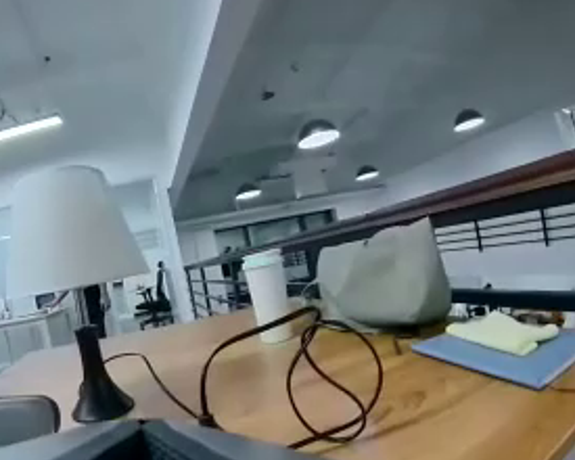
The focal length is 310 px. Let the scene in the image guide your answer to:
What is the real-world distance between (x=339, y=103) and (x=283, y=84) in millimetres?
1203

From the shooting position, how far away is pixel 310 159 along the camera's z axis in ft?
20.79

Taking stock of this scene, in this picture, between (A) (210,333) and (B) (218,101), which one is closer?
(A) (210,333)

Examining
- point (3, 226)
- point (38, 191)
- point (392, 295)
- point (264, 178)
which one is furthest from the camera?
point (264, 178)

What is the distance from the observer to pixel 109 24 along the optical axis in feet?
8.60

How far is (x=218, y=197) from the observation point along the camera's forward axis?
5810 mm

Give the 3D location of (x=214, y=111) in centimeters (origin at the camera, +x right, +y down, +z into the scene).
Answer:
(-52.4, -94.4, 244.1)

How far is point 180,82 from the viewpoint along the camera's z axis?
2493 millimetres

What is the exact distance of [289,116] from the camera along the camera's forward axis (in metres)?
5.07

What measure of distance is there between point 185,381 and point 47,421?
409 millimetres

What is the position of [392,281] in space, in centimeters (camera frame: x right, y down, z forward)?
(18.8, 8.7, 59.5)

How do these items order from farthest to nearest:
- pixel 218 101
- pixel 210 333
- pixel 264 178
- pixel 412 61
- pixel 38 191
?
pixel 264 178, pixel 412 61, pixel 218 101, pixel 210 333, pixel 38 191

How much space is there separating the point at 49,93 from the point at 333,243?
395.7 centimetres

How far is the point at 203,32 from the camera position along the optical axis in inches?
66.31

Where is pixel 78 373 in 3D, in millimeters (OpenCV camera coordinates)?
(-428, 316, 533)

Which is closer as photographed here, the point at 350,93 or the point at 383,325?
the point at 383,325

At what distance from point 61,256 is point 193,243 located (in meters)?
5.55

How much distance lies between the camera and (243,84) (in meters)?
3.99

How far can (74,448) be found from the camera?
2.41 inches

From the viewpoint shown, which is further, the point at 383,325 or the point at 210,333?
the point at 210,333

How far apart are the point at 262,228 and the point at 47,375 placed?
222.33 inches

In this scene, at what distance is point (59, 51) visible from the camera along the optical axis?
2599mm

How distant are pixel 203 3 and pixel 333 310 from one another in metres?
1.75
